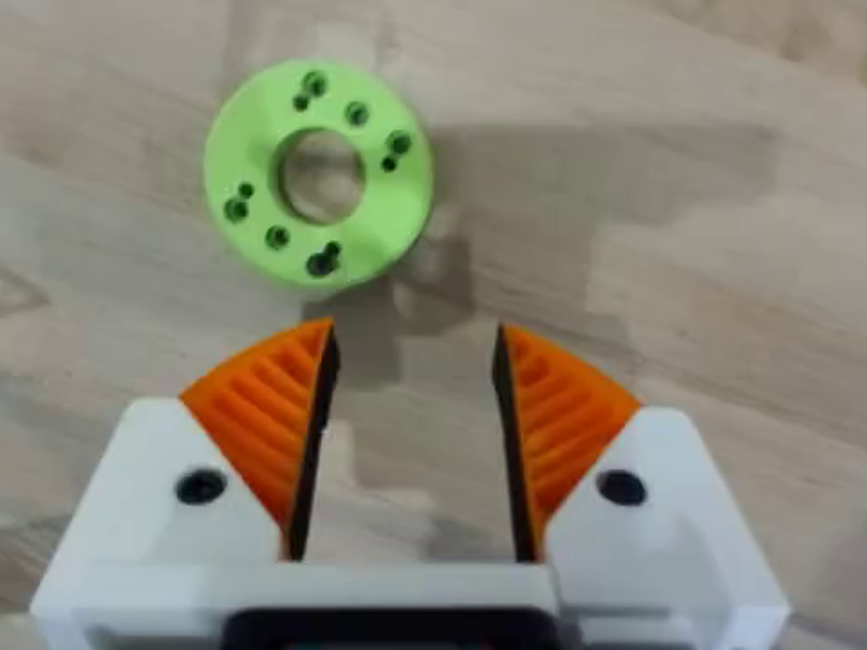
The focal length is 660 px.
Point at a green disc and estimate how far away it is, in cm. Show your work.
Position in the image: (307, 96)
Opposite edges: (236, 92), (400, 255)
Apparent span = sqrt((400 - 236)^2 + (255 - 92)^2) = 231 px
Actual span ≈ 8.7 cm
Distance from the camera = focal length * actual span / apparent span = 660 * 8.7 / 231 = 24.9 cm
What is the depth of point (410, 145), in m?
0.256
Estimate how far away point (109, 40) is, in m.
0.265
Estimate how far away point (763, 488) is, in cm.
29.2
